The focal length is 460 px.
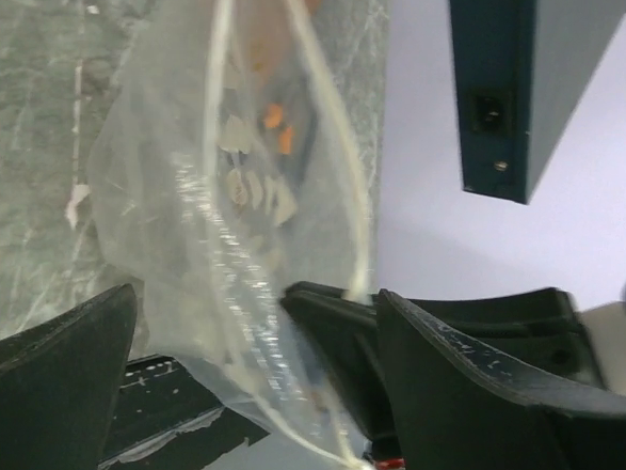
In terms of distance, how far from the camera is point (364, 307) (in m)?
0.206

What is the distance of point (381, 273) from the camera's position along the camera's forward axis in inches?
33.14

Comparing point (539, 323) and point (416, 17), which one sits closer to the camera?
point (539, 323)

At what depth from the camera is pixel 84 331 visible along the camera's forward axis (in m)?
0.102

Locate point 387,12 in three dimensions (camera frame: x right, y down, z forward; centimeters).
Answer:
(12.6, -38.3, 80.9)

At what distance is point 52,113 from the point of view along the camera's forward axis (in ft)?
0.926

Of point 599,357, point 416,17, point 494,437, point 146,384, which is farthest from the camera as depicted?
point 416,17

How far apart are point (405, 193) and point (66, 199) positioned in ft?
2.031

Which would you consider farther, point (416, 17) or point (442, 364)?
point (416, 17)

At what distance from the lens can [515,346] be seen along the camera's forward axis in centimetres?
19.2

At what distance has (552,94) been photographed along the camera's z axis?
28.3cm

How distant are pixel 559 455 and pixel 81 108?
1.075ft

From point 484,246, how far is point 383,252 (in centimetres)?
16.8

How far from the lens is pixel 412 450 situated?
0.107 metres

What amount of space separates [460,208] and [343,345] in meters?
0.621

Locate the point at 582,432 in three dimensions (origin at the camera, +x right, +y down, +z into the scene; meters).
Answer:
(0.029, 0.021, 0.051)

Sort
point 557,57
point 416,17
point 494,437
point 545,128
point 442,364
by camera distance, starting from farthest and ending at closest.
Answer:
point 416,17 → point 545,128 → point 557,57 → point 442,364 → point 494,437

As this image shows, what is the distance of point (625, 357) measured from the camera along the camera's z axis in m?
0.188

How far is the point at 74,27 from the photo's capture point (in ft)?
0.960

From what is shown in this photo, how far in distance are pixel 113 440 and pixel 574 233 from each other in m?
0.669

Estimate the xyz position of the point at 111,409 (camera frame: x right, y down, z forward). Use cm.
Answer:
(-5.6, 4.8, 12.2)

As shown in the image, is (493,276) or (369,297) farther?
(493,276)

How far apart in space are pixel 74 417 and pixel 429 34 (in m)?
0.837
